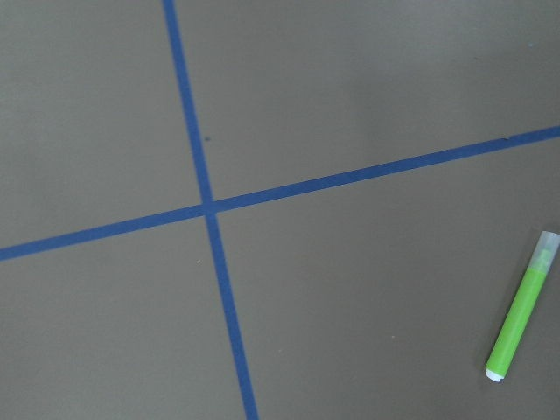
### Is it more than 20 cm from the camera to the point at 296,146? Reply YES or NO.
YES

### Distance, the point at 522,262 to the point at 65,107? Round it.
42 cm

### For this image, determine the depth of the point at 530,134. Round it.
36 cm

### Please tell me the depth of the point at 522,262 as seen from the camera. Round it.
36 cm

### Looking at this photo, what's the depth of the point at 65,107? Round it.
35 cm

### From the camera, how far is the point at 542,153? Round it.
36 cm

